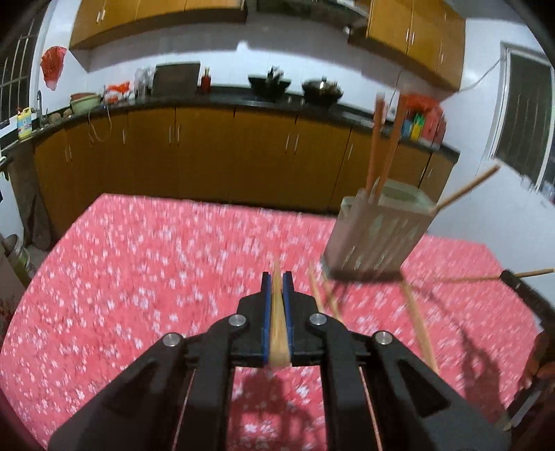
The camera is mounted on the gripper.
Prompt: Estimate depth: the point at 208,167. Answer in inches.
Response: I'd estimate 51.9 in.

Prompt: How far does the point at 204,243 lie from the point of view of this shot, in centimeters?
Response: The depth is 31.8 cm.

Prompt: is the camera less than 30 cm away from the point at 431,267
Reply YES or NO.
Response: NO

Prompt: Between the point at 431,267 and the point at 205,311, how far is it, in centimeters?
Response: About 43.6 cm, straight-line.

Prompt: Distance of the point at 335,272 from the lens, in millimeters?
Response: Depth: 294 mm.

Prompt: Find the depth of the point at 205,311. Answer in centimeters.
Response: Estimated at 22.8 cm.

